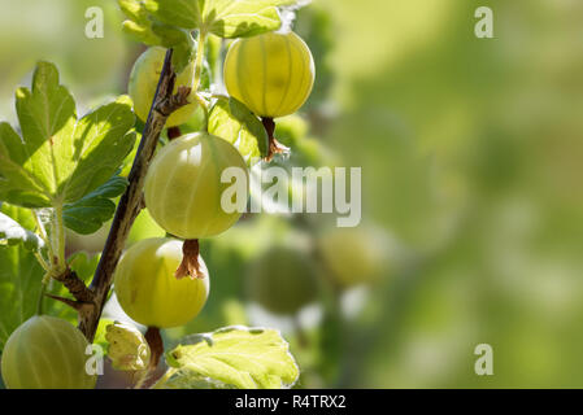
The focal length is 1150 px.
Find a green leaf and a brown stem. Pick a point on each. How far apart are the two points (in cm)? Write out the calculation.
Green leaf: at (234, 361), depth ≈ 21.3 cm
Brown stem: at (131, 195), depth ≈ 20.8 cm
Gap across the image ≈ 3.6 cm
Depth gap = 21.3 - 20.8 = 0.5 cm
Total distance = √(gap across the image² + depth gap²) = √(3.6² + 0.5²) = 3.6 cm
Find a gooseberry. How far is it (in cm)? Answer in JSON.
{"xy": [192, 186], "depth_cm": 18.6}
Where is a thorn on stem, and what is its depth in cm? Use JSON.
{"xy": [69, 302], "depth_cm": 20.0}
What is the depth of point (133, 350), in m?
0.202
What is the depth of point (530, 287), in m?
0.214
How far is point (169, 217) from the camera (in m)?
0.188
